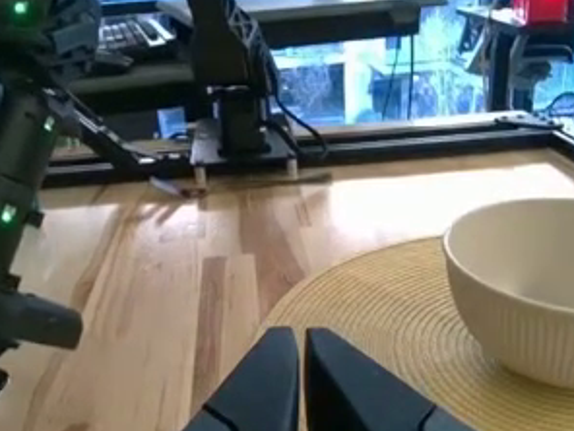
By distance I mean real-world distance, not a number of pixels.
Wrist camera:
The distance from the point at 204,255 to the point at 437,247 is 7.8 inches.
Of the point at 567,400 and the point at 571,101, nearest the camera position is the point at 567,400.
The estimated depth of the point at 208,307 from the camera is 18.2 inches.
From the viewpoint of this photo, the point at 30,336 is 12.5 inches away.
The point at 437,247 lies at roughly 20.9 inches from the camera.
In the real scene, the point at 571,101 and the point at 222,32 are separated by 132.8 inches, point to point.
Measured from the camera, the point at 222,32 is 25.9 inches away.
